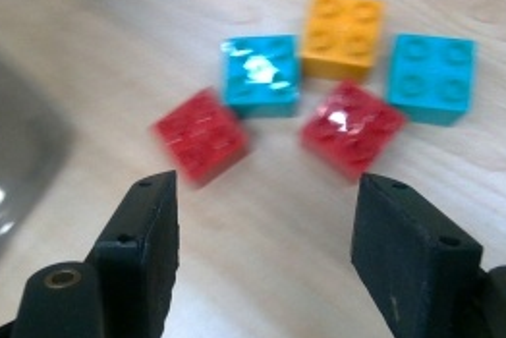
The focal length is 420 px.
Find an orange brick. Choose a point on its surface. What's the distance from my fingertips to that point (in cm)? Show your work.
Where the fingertips would meet: pixel (258, 211), depth ≈ 11.2 cm
Orange brick: pixel (342, 37), depth ≈ 18.0 cm
Ahead = object depth − fingertip depth = 18.0 − 11.2 = 6.8 cm
Right of the fingertips ≈ 4.2 cm
Down from the fingertips ≈ -7.0 cm
Straight-line distance = √(ahead² + right² + down²) = √(6.8² + 4.2² + (-7.0)²) = 10.6 cm
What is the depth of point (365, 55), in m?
0.177
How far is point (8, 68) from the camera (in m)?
0.224
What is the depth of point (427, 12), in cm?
19.6
